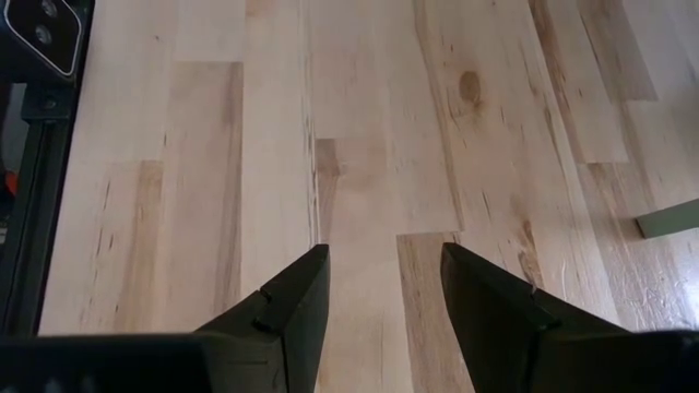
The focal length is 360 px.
(1) How far is the surface at (122, 301) from me, looking through this camera? Answer in a sentence.
Solution: From the viewpoint of this photo, the surface at (122, 301) is 18.2 cm away.
(2) How far is the surface at (484, 94) from me, looking through this camera? Answer in a sentence.
Solution: From the viewpoint of this photo, the surface at (484, 94) is 25.1 cm away.
(3) How far is the surface at (388, 146) from me, looking through this camera? Answer in a sentence.
Solution: From the viewpoint of this photo, the surface at (388, 146) is 22.9 cm away.
(4) How far is the surface at (380, 211) from me, looking through this camera? Answer in a sentence.
Solution: From the viewpoint of this photo, the surface at (380, 211) is 21.4 cm away.
(5) How far is the surface at (226, 247) from me, looking through this camera? Answer in a sentence.
Solution: From the viewpoint of this photo, the surface at (226, 247) is 19.7 cm away.
(6) How far is the surface at (28, 165) from me, looking through this camera? Answer in a sentence.
Solution: From the viewpoint of this photo, the surface at (28, 165) is 19.6 cm away.
(7) the camera and the surface at (519, 134) less than 40 cm apart?
Solution: Yes
